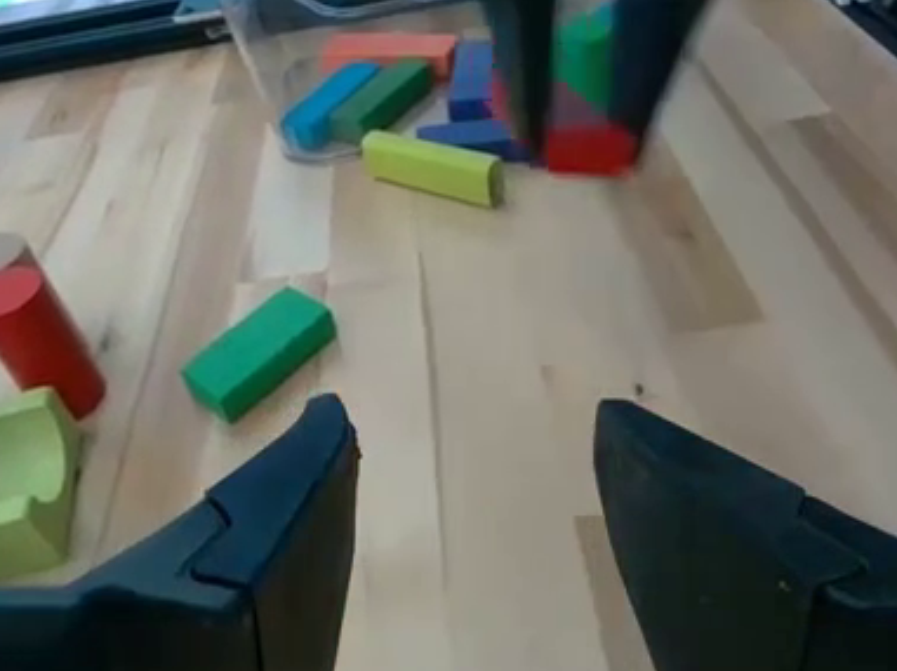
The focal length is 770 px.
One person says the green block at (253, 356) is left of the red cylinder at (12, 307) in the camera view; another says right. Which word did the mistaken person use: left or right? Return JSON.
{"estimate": "left"}
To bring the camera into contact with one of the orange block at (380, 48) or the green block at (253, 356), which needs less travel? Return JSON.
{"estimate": "the green block"}
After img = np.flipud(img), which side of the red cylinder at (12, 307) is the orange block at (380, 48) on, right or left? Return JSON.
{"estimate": "right"}
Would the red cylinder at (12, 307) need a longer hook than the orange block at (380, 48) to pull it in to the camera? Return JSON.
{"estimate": "no"}
